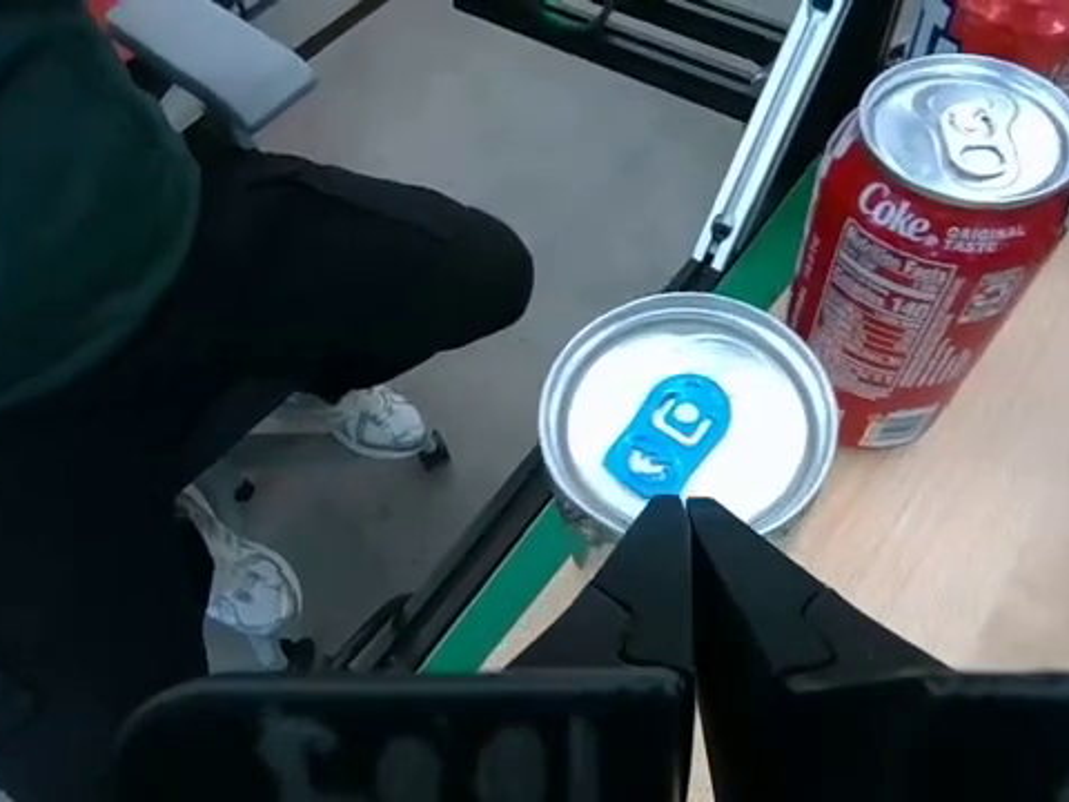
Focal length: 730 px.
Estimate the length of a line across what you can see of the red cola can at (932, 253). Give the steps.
True size ~ 6.1 cm
Endpoints: (818, 174), (1012, 309)
Size in pixels = sqrt((1012 - 818)**2 + (309 - 174)**2) = 236 px
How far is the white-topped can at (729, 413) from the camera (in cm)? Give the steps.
True size ~ 5.4 cm
Endpoints: (539, 419), (835, 411)
Size in pixels = sqrt((835 - 539)**2 + (419 - 411)**2) = 296 px
Depth = focal length * true size / size in pixels = 730 * 5.4 / 296 = 13.3 cm
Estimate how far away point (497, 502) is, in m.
0.308
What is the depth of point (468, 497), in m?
1.113
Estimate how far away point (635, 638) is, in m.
0.064
